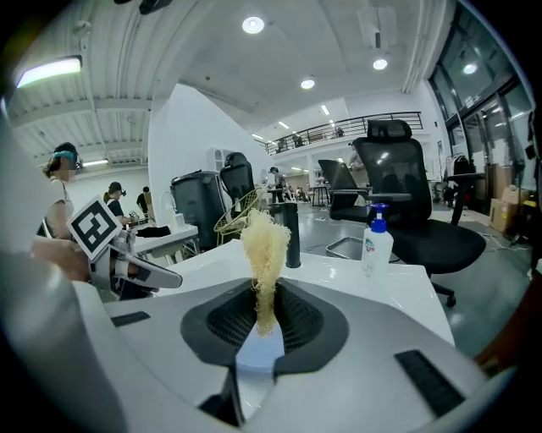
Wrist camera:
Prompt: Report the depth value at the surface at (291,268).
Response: roughly 0.33 m

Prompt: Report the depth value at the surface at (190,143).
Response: roughly 2.17 m

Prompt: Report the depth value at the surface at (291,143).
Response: roughly 5.86 m

